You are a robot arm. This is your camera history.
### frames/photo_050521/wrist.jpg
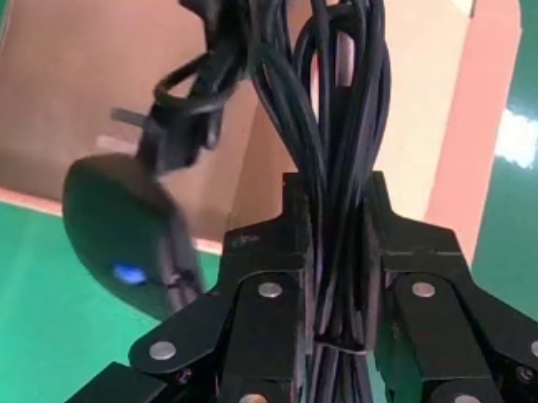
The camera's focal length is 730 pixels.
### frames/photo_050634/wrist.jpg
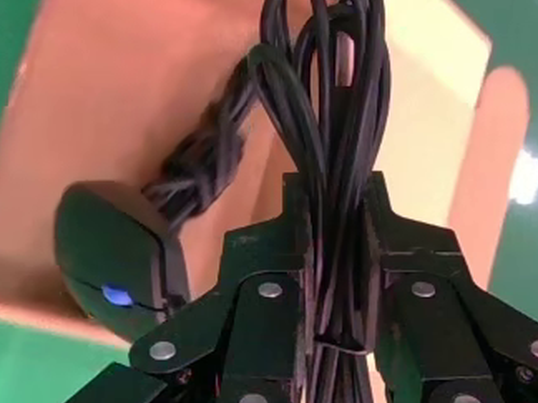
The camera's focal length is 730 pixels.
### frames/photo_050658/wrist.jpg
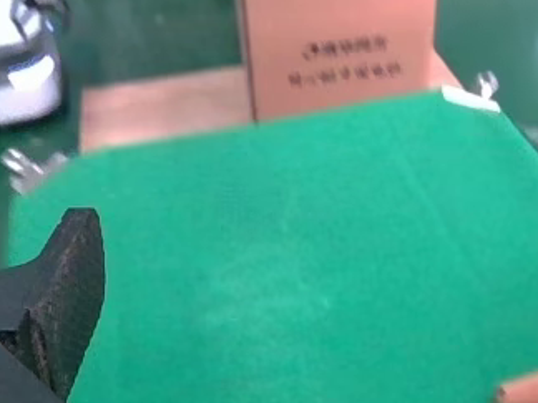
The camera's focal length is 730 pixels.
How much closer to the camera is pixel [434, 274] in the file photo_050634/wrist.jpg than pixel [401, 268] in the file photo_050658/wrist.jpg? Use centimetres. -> 58.4 centimeters
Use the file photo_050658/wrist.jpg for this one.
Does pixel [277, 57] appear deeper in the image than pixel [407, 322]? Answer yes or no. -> yes
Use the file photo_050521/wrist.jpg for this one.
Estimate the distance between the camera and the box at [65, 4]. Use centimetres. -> 42.5 centimeters
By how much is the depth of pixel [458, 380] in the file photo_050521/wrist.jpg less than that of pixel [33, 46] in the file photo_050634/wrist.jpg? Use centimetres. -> 31.7 centimeters
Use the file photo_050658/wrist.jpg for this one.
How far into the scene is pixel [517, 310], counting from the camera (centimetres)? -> 64.8 centimeters
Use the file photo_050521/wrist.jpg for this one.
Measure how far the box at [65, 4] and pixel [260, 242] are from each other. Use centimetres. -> 34.1 centimeters
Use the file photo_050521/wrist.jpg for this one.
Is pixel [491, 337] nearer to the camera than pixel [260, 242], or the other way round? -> pixel [491, 337]
